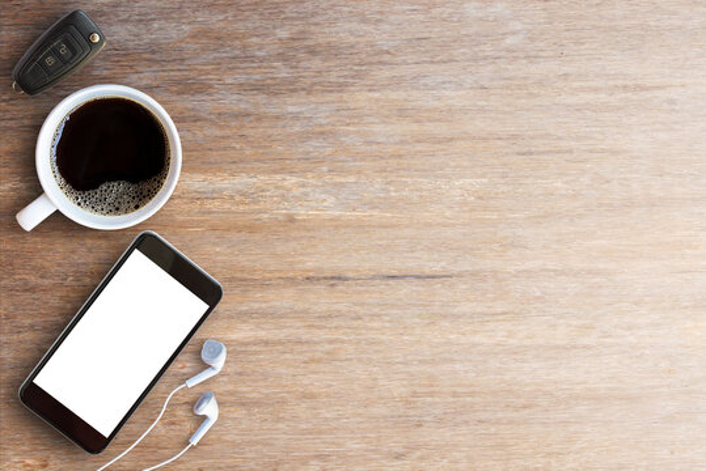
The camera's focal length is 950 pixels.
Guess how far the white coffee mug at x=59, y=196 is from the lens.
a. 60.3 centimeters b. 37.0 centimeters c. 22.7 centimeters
a
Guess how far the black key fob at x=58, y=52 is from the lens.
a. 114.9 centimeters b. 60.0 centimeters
b
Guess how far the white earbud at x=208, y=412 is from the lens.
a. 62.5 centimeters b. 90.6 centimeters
a
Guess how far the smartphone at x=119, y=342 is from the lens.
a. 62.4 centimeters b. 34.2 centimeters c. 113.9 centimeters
a
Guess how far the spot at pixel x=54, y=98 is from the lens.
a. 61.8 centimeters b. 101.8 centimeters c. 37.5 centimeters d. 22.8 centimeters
a
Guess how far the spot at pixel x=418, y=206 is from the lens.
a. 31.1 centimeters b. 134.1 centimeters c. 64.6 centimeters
c
